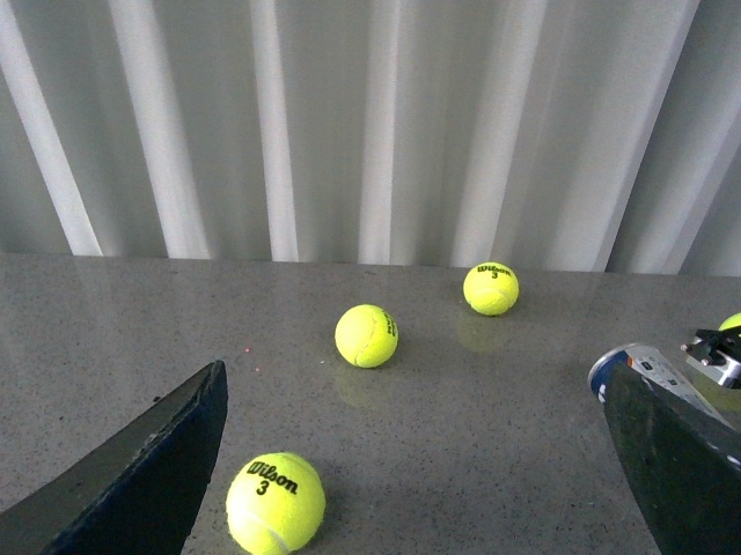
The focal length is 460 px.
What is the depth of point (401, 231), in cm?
69.0
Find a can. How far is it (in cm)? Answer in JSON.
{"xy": [642, 357], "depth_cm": 42.3}
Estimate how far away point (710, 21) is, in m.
0.545
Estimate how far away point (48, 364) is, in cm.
48.8
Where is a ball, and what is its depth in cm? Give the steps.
Pixel: (276, 502)
Edges: (226, 503), (324, 503)
Size in pixels = 324 - 226 = 98 px
True size: about 6.7 cm
Distance = focal length * true size / size in pixels = 460 * 6.7 / 98 = 31.4 cm
